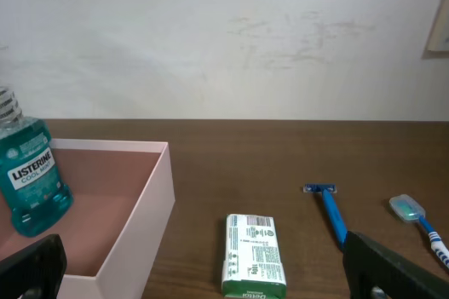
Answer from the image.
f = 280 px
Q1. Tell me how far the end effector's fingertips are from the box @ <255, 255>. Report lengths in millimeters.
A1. It measures 190 millimeters.

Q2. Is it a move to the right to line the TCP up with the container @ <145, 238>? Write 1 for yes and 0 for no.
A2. 0

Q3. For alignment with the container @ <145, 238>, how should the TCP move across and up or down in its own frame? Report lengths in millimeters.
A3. You'd move 51 millimeters left and 120 millimeters down.

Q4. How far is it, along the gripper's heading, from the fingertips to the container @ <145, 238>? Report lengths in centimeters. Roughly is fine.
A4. About 13 centimeters.

